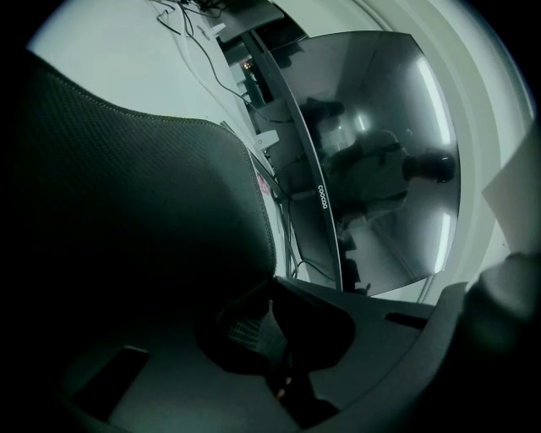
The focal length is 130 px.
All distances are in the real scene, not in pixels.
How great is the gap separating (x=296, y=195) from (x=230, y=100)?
27.2cm

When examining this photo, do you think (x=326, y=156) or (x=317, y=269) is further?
(x=317, y=269)

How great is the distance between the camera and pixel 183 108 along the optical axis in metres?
0.100

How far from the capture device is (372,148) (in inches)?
6.74

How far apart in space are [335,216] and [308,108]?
0.197 metres

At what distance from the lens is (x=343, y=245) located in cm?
24.3

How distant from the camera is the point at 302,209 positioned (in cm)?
34.3

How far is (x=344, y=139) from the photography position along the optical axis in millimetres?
181

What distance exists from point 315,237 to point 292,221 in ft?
0.280

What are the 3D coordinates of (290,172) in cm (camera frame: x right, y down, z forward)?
(4.4, -9.9, 28.6)

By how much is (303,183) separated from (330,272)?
0.322 meters

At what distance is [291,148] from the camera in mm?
265

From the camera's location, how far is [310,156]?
0.204 m

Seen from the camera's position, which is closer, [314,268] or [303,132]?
[303,132]

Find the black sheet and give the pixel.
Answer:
(127, 237)

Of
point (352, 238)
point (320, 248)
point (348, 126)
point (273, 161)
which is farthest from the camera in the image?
point (320, 248)

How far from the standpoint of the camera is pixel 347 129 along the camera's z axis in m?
0.173

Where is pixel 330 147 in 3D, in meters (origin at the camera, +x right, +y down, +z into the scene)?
(0.099, -0.114, 0.191)
